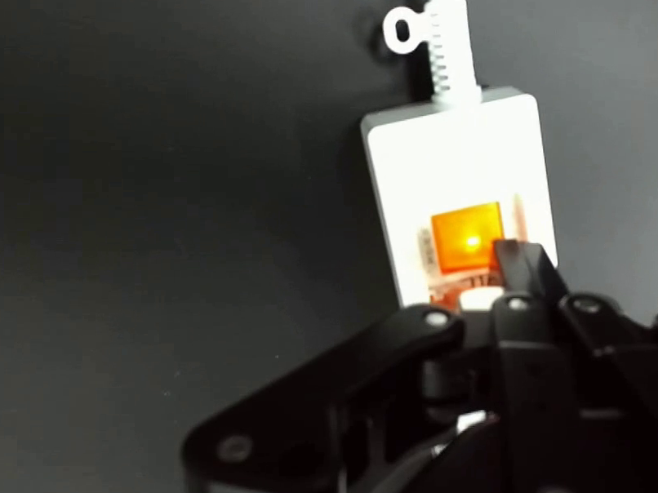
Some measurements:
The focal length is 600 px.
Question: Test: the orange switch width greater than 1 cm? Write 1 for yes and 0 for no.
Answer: 1

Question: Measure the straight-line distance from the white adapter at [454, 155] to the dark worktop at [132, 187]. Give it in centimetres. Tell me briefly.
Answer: I get 10.6 cm.

